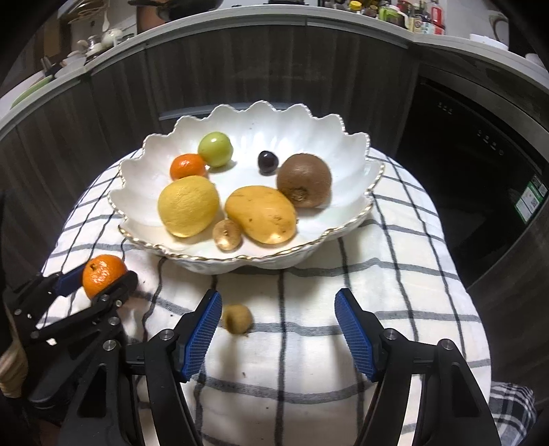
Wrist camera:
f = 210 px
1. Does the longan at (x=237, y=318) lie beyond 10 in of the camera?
No.
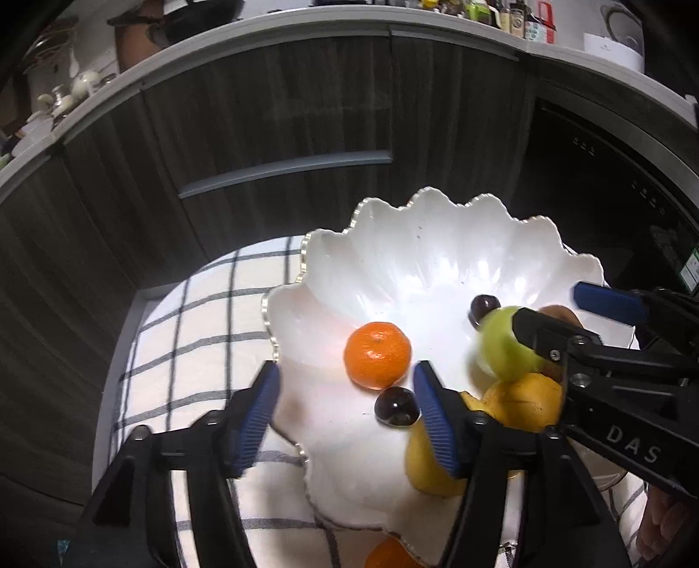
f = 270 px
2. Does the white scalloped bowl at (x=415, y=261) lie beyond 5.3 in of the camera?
Yes.
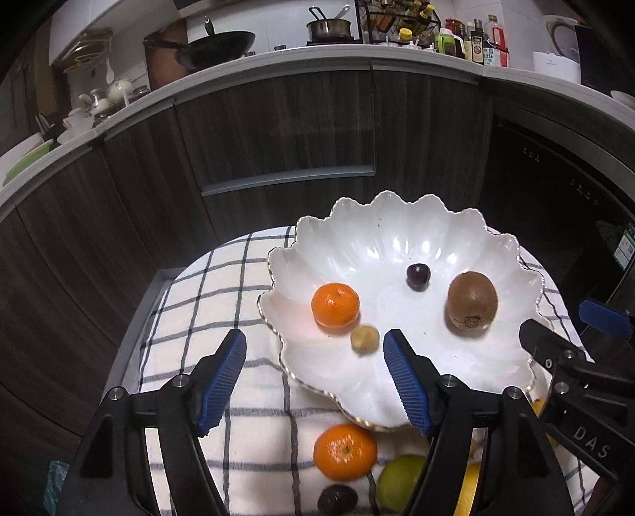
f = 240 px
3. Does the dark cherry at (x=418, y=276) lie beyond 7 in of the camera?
Yes.
